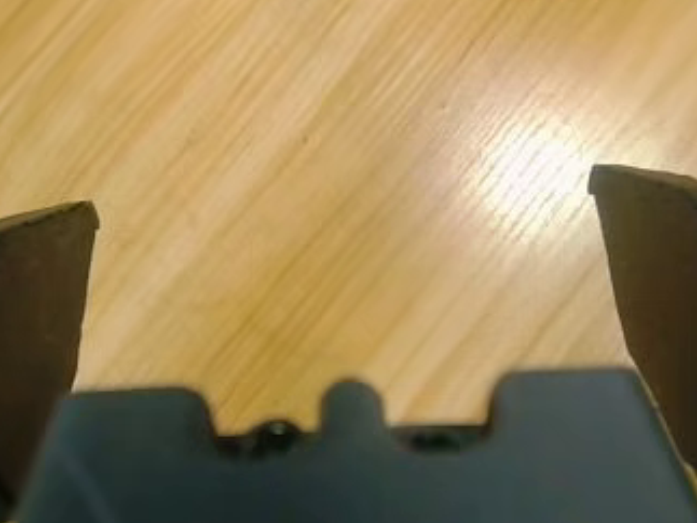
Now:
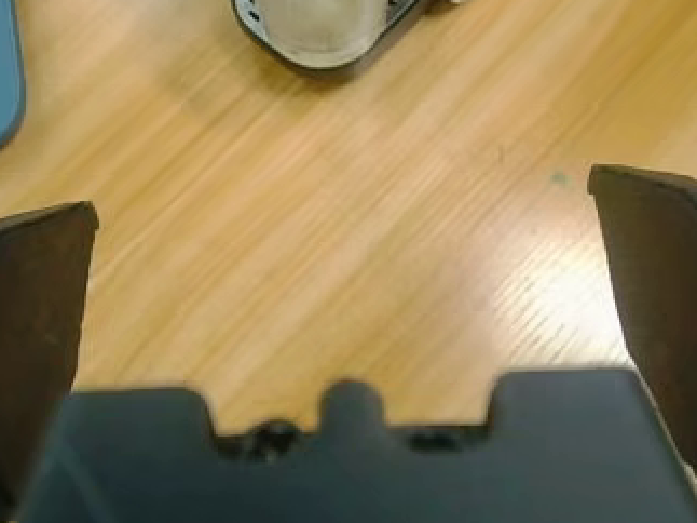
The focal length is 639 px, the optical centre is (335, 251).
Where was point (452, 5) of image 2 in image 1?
out of view
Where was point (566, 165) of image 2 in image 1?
out of view
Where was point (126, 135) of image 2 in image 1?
out of view
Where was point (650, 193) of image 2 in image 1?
on the gripper
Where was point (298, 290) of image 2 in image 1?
[233, 156]
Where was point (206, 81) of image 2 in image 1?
out of view
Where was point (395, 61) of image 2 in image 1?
out of view
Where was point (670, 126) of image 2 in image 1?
out of view
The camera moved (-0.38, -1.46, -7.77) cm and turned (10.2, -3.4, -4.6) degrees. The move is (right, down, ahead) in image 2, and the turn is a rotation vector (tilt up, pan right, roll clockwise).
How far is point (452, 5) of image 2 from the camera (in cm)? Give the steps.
In image 1: out of view, so can't triangulate
Depth: about 36.6 cm
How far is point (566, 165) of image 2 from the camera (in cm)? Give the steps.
In image 1: out of view, so can't triangulate
Depth: about 33.9 cm
